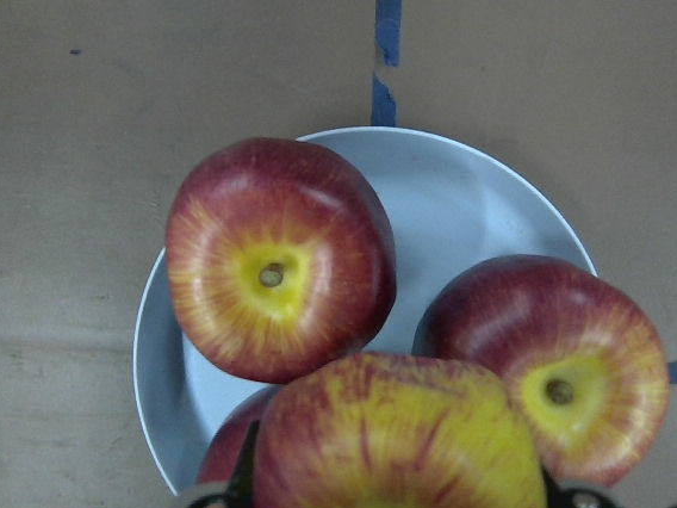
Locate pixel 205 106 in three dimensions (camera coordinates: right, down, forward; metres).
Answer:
(-0.054, -0.060, 0.224)

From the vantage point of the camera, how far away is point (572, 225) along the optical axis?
8.70 inches

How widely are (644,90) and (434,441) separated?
0.182 m

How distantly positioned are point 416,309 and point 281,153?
0.092 meters

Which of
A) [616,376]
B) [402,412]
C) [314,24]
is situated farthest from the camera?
[314,24]

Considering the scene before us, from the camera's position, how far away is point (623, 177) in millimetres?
218

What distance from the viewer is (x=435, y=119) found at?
22.0cm

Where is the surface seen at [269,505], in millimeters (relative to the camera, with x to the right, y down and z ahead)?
(-13, 49, 108)

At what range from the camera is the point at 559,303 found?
0.156m

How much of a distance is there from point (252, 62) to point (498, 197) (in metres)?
0.112

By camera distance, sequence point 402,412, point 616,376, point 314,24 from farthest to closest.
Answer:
point 314,24 > point 616,376 > point 402,412

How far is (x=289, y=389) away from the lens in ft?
0.394

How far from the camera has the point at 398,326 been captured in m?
0.224

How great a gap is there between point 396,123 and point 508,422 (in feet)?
0.459

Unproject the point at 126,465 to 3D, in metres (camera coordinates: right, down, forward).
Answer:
(-0.091, 0.091, 0.238)

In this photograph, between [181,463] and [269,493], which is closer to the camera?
[269,493]

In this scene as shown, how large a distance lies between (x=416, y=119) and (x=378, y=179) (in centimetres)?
3.0

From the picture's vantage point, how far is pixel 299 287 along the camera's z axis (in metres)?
0.159

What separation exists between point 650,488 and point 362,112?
0.196 meters

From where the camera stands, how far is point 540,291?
15.9 centimetres

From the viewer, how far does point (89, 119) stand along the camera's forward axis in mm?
227

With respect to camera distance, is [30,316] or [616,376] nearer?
[616,376]
